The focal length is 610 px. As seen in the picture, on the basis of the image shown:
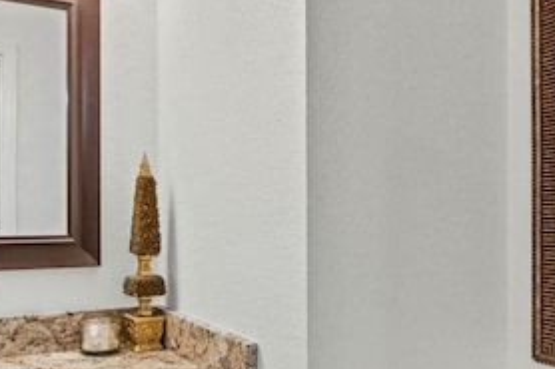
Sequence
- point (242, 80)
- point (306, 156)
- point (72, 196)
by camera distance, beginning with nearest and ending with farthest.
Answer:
point (306, 156) < point (242, 80) < point (72, 196)

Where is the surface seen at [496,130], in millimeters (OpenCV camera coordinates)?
(483, -118, 1411)

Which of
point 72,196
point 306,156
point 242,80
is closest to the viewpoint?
point 306,156

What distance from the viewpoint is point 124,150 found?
169 centimetres

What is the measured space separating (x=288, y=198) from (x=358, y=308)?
25 centimetres

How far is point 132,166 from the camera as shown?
1699 mm

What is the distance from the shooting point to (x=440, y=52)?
1324 millimetres

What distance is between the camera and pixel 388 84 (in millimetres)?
1243

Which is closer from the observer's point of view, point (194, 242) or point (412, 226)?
point (412, 226)

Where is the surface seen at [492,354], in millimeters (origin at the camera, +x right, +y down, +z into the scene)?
(474, 382, 1384)

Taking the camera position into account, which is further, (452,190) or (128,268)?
(128,268)

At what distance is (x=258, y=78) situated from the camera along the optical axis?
4.18 ft

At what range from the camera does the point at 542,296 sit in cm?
133

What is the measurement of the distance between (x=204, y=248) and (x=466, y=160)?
63 cm

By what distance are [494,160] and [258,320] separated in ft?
2.09

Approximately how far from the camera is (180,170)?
5.24 feet

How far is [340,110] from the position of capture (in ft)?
3.84

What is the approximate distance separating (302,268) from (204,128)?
1.68 ft

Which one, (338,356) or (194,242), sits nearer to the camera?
(338,356)

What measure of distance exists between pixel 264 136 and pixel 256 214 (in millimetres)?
165

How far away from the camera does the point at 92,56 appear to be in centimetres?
164

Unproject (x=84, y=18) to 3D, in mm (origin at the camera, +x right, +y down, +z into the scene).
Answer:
(-530, -451, 1635)

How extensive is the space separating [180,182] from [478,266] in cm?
76
